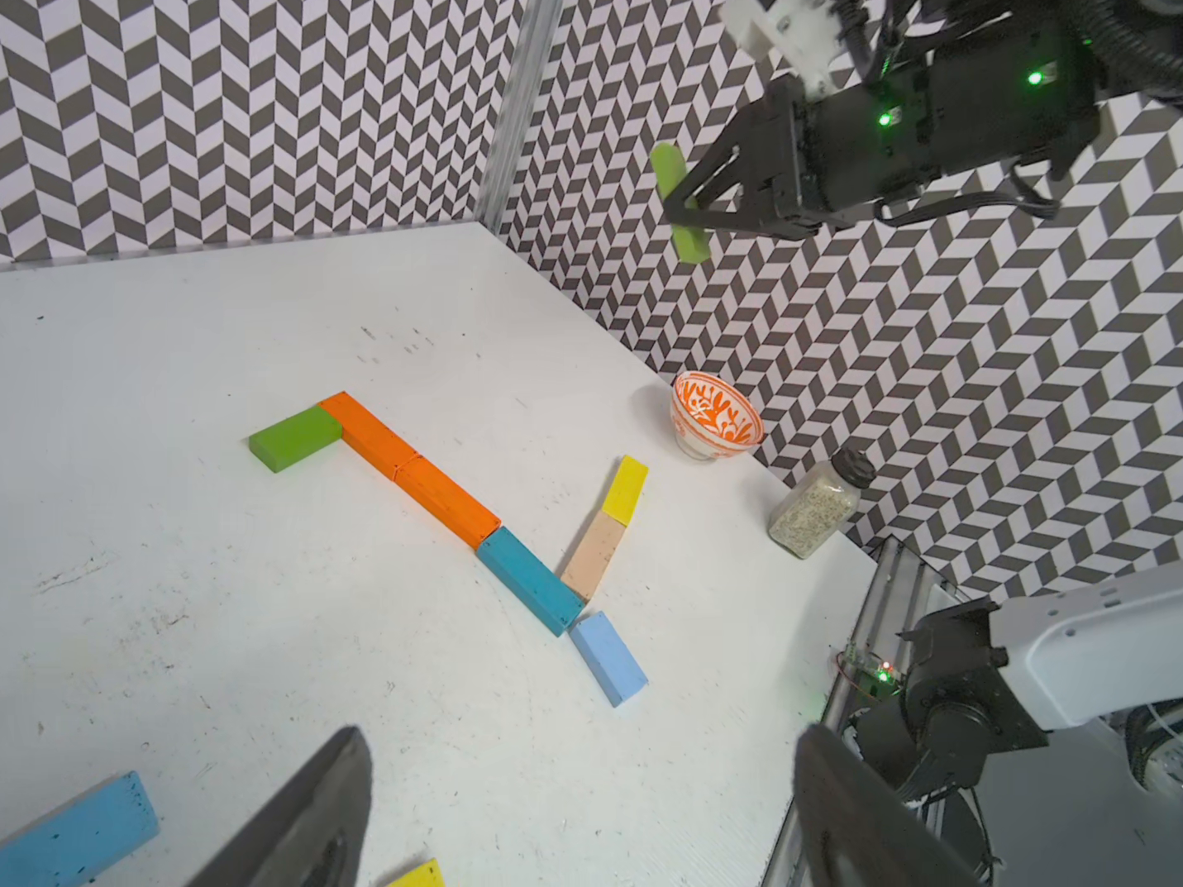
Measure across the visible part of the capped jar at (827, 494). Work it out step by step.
Real size: about 11.8 cm
Endpoints: (783, 547), (863, 453)
Apparent size = sqrt((863 - 783)^2 + (547 - 453)^2) = 123 px
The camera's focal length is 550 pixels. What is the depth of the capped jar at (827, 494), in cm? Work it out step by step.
Distance from the camera = focal length * real size / apparent size = 550 * 11.8 / 123 = 52.8 cm
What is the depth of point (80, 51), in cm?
43.5
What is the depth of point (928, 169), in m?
0.277
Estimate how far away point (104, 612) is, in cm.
31.4
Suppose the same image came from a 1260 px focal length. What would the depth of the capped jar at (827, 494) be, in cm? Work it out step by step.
Distance from the camera = focal length * real size / apparent size = 1260 * 11.8 / 123 = 120.9 cm
